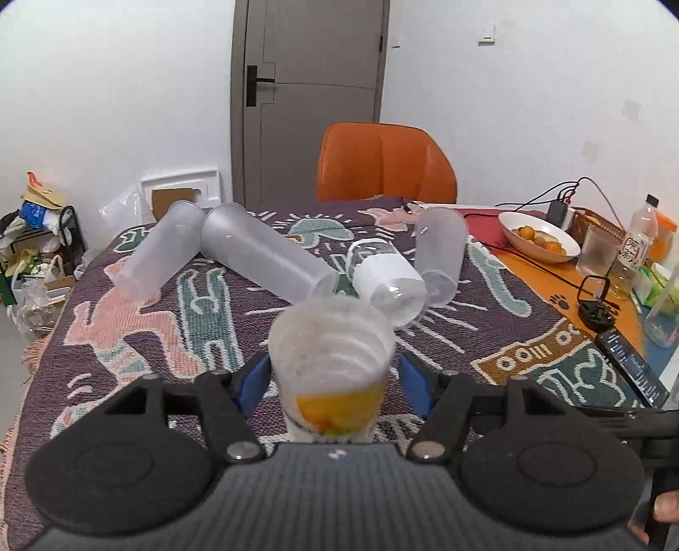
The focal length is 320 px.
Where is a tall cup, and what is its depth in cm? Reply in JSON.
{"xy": [237, 240], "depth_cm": 36.0}
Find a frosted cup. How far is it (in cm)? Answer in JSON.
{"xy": [331, 349], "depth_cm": 13.9}
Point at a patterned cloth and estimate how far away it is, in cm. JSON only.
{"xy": [211, 318], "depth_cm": 32.0}
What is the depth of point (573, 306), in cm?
40.4
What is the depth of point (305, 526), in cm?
3.9
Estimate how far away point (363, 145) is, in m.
0.85
